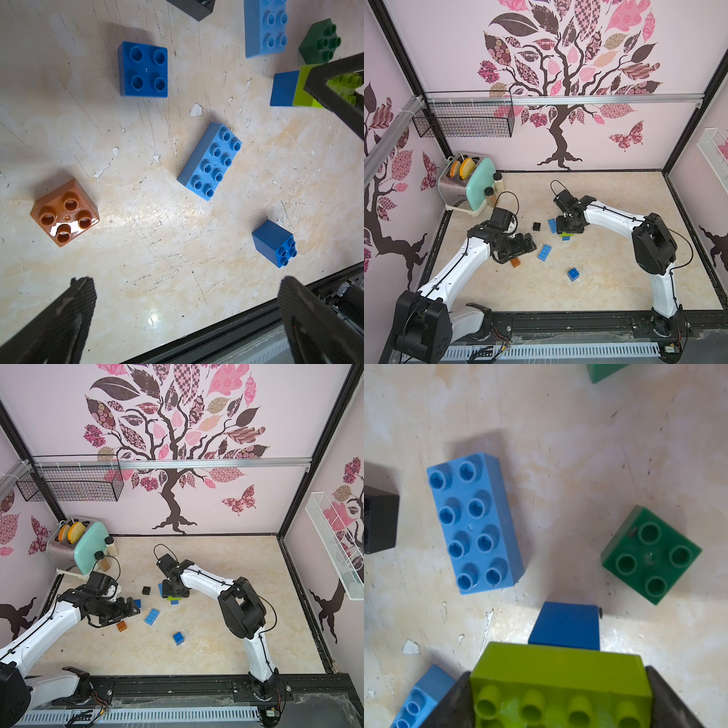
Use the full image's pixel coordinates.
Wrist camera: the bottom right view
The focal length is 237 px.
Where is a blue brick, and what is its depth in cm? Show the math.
Position in the image: (566, 625)
Edges: (535, 622), (599, 628)
Size in the image = √((599 − 535)² + (628 − 622)²) = 64 px
True size ≈ 3.2 cm
Distance = focal length × true size ÷ size in the image = 237 × 3.2 ÷ 64 = 11.9 cm
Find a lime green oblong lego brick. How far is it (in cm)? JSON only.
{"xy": [560, 673], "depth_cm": 8.5}
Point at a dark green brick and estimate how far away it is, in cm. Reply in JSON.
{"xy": [651, 556], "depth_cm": 10.8}
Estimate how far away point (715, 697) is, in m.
0.136
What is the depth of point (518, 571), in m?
0.132
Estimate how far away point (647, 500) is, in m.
0.122
